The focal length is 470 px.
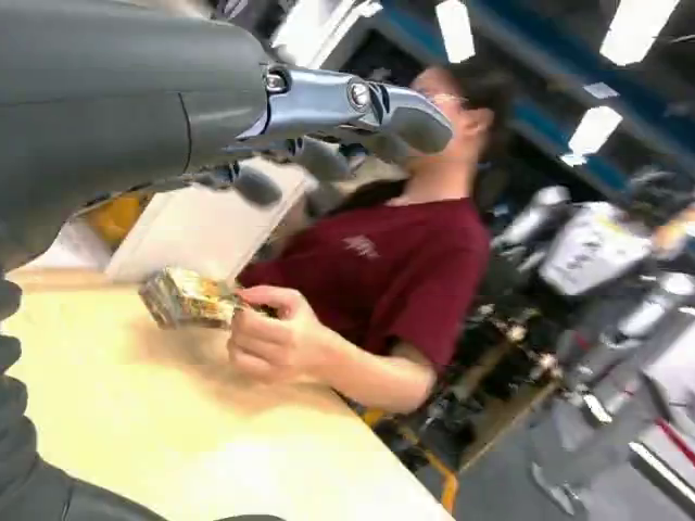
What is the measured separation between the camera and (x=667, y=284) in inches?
71.77

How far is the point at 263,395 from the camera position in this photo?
1.519ft

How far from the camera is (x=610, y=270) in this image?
194.0 centimetres

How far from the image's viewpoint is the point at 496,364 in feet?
7.286

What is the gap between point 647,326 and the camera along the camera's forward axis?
6.063ft

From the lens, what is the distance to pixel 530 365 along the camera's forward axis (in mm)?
2158

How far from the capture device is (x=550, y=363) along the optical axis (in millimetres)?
2145
